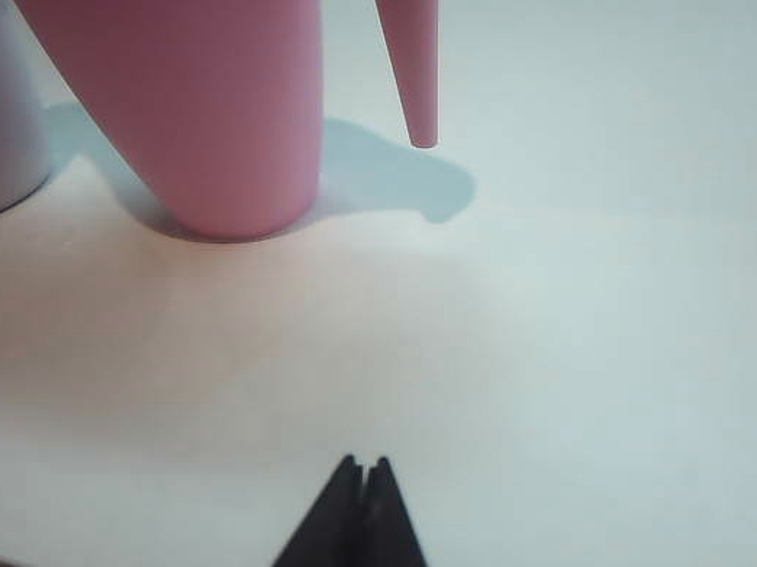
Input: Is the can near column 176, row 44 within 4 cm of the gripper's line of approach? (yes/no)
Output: No
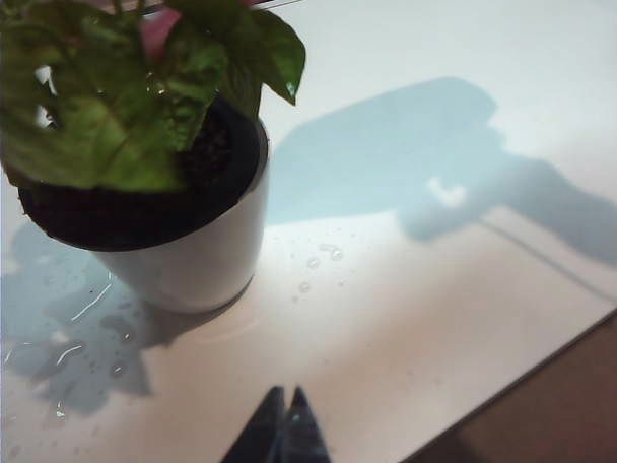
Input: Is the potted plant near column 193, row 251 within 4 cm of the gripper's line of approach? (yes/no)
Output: No
